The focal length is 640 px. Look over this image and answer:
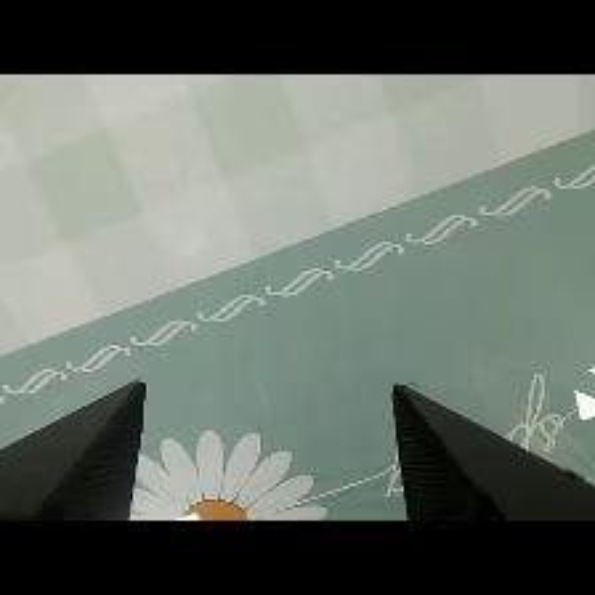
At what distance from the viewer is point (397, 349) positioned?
1.048ft

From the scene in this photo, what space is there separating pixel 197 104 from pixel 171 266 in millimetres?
75

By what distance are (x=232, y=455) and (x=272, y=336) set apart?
0.070 m

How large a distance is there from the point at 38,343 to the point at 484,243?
0.728ft

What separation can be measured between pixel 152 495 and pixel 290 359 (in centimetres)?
10.7

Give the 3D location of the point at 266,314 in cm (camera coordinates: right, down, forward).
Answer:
(-0.5, 0.3, 31.2)

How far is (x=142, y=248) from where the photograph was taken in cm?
30.0

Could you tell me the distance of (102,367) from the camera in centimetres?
31.8

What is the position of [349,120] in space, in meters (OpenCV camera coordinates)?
(0.032, -0.083, 0.283)

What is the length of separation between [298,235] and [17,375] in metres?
0.157

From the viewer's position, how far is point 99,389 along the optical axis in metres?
0.321

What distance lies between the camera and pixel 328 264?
0.305m

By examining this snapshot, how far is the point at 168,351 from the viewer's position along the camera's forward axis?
317 mm

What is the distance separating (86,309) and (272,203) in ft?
0.339

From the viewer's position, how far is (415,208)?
0.976 ft

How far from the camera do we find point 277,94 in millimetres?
278

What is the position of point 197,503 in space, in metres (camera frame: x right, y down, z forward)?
(-0.043, 0.106, 0.344)

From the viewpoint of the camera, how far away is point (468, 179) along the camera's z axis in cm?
29.4
